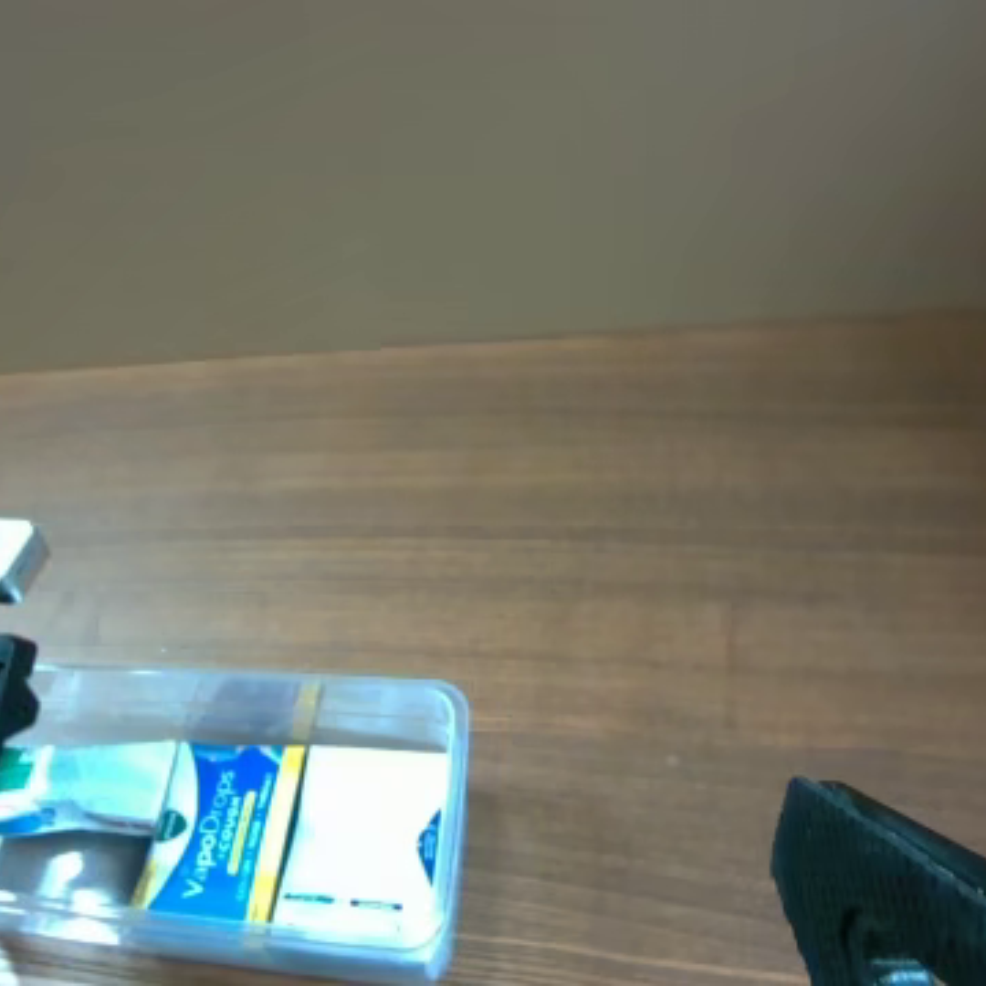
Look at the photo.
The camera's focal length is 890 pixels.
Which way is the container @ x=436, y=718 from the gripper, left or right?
My answer: right.
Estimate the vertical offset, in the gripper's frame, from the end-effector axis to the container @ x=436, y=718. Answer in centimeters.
Move 23.4 cm down.
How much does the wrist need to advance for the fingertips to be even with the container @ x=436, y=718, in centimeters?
30.6 cm in the pointing direction.
